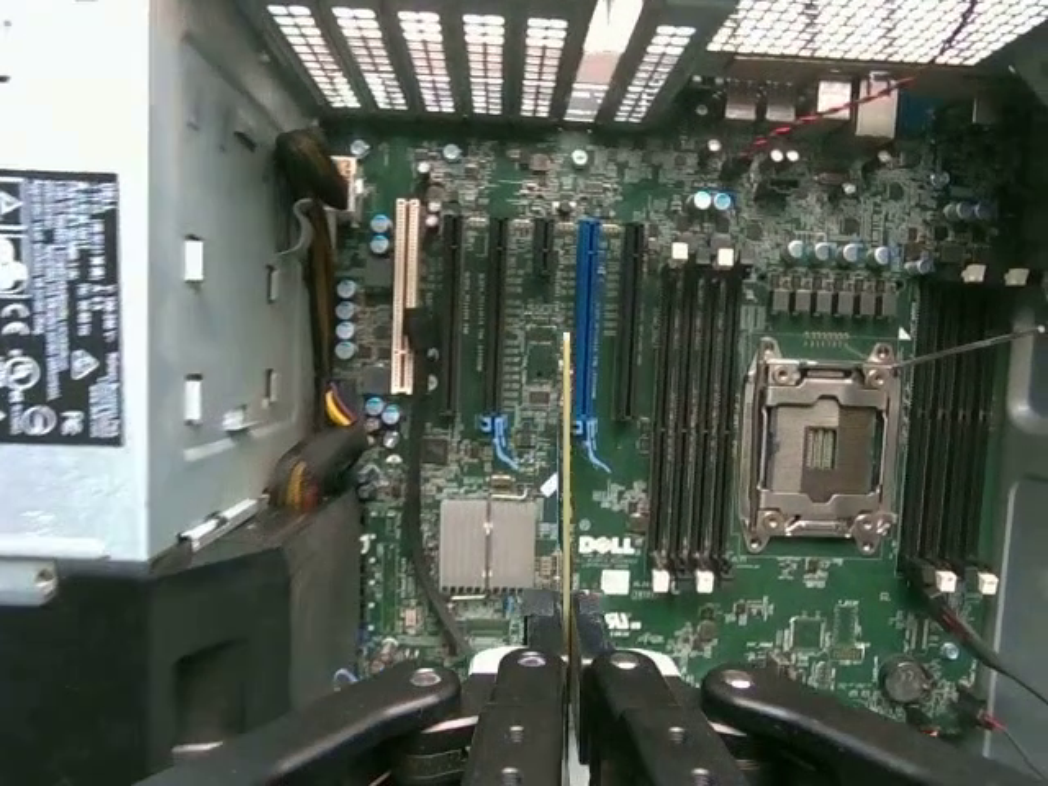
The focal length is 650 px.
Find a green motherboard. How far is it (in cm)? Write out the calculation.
Position in the image: (740, 290)
Endpoints: (356, 386), (994, 419)
Apparent size = √((994 − 356)² + (419 − 386)²) = 639 px
Actual size ≈ 30.6 cm
Depth = focal length × actual size / apparent size = 650 × 30.6 / 639 = 31.1 cm
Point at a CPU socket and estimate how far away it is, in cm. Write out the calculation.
Position in the image: (821, 421)
Endpoints: (815, 535), (823, 360)
Apparent size = √((823 − 815)² + (535 − 360)²) = 175 px
Actual size ≈ 8.4 cm
Depth = focal length × actual size / apparent size = 650 × 8.4 / 175 = 31.2 cm
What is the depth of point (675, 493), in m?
0.305
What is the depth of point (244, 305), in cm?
21.6
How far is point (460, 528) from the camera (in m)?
0.297
